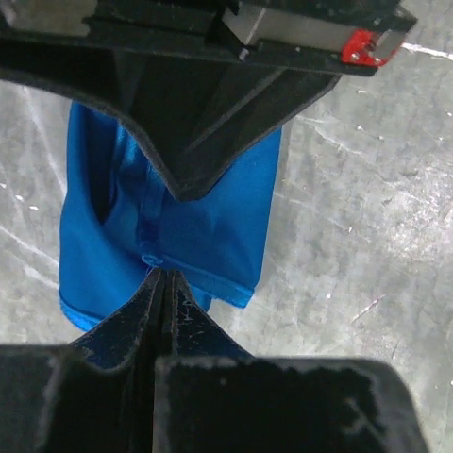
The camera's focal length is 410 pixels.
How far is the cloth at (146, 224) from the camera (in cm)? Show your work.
Real size ~ 8.8 cm
Edges: (61, 214), (265, 240)
Apparent size = sqrt((265 - 61)**2 + (240 - 214)**2) = 206 px
Depth = focal length * real size / apparent size = 410 * 8.8 / 206 = 17.5 cm
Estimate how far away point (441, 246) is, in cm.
16.5
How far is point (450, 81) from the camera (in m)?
0.148
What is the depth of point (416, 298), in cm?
17.3
